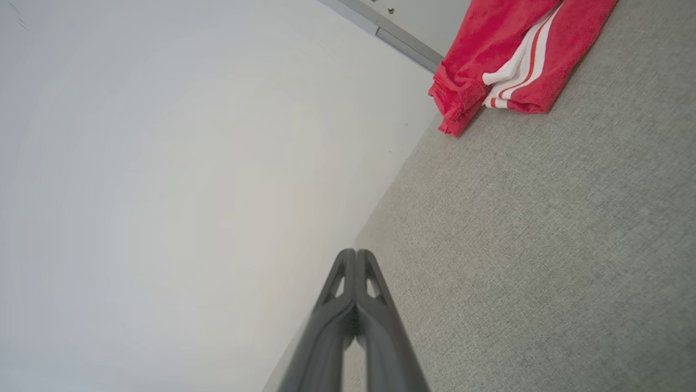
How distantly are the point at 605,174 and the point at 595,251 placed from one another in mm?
42

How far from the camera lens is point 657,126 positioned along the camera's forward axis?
139 mm

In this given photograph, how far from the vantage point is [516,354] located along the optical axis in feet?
0.508

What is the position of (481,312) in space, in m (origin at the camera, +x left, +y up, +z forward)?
(-0.083, -0.072, 0.184)

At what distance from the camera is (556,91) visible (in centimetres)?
19.7

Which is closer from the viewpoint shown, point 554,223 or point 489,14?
point 554,223

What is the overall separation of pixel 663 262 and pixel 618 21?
0.515 feet

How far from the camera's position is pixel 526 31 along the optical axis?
233 millimetres

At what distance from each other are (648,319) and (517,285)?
0.061 metres

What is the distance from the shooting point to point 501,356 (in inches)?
6.36

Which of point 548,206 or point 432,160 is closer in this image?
point 548,206

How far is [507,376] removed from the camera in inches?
6.08

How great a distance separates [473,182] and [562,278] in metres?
0.104

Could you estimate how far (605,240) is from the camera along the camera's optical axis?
0.140 meters

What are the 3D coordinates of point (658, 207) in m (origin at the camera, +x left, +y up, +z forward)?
(-0.135, -0.005, 0.125)

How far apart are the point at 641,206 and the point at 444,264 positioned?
12.4cm

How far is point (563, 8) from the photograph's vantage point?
0.673 feet

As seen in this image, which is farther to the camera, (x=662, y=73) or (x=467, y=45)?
(x=467, y=45)

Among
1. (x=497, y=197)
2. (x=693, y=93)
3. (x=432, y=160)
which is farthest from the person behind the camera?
(x=432, y=160)

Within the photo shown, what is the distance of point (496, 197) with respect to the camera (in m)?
0.211

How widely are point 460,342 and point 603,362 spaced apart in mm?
80

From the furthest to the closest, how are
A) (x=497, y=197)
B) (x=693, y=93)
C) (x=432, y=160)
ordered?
(x=432, y=160) → (x=497, y=197) → (x=693, y=93)

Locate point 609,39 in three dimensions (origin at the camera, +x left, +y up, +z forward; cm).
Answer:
(-16.4, 9.8, 18.3)
